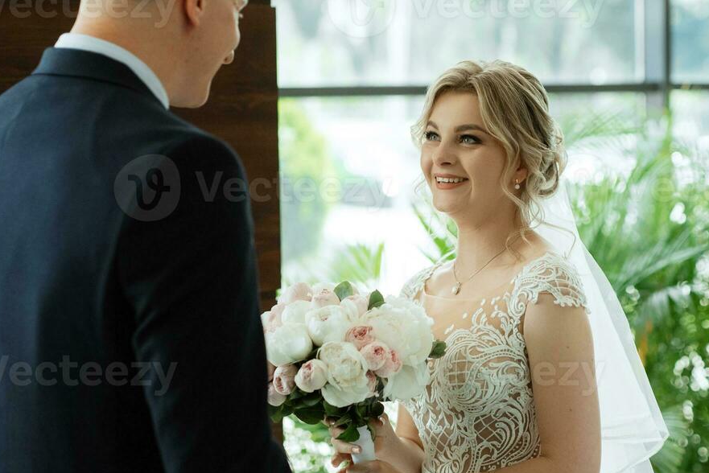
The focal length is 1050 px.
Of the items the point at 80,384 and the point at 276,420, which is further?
the point at 276,420

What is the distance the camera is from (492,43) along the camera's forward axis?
5005 millimetres

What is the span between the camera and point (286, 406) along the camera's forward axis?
210cm

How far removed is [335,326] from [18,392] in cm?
71

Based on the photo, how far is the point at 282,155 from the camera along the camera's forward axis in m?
4.48

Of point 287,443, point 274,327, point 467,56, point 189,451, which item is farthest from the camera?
point 467,56

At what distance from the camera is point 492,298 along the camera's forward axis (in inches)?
93.5

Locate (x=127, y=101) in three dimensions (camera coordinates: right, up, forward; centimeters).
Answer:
(-31, 19, 148)

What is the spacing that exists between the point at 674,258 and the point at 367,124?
1.48 metres

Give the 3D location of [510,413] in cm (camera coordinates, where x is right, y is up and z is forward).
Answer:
(35, -39, 233)

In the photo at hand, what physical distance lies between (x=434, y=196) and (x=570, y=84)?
283 cm

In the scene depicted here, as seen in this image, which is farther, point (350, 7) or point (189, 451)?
point (350, 7)

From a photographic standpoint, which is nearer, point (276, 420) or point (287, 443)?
point (276, 420)

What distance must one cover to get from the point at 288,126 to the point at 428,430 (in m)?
2.31

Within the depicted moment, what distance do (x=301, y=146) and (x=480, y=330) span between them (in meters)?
2.38

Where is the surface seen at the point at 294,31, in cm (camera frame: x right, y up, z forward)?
(-26, 89, 456)

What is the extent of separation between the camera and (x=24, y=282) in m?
1.44

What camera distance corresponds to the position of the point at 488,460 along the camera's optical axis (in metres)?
2.37

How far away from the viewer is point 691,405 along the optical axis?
4.49 metres

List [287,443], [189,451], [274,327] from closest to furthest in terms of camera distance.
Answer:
[189,451] → [274,327] → [287,443]

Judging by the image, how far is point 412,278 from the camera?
2.75m

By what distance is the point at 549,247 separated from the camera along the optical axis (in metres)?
2.47

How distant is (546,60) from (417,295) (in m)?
2.82
